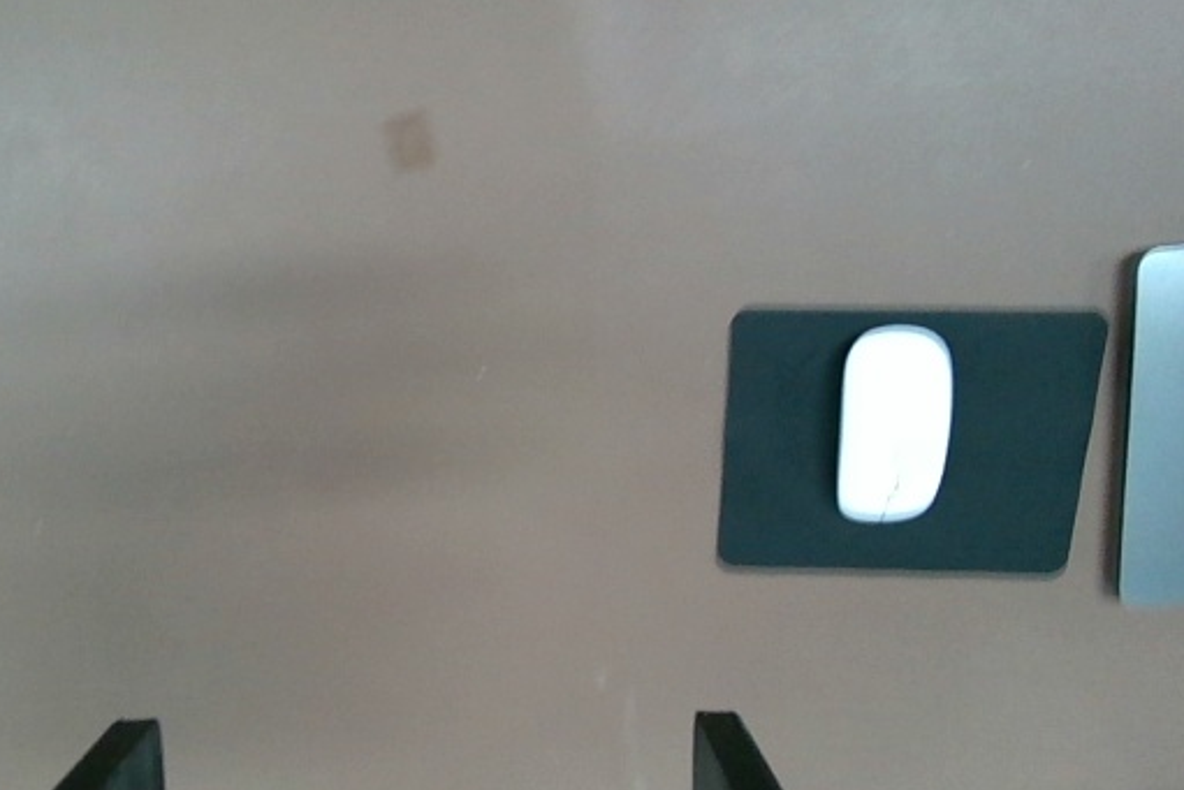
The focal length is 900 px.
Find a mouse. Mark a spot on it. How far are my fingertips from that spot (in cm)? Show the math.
Where the fingertips would meet: pixel (432, 731), depth ≈ 16.4 cm
Mouse: pixel (893, 425), depth ≈ 50.3 cm
Ahead = object depth - fingertip depth = 50.3 - 16.4 = 33.9 cm
Right of the fingertips ≈ 23.8 cm
Down from the fingertips ≈ -4.4 cm
Distance = √(ahead² + right² + down²) = √(33.9² + 23.8² + (-4.4)²) = 41.7 cm
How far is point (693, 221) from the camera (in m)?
0.49
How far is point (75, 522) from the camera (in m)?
0.58
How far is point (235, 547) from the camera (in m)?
0.57
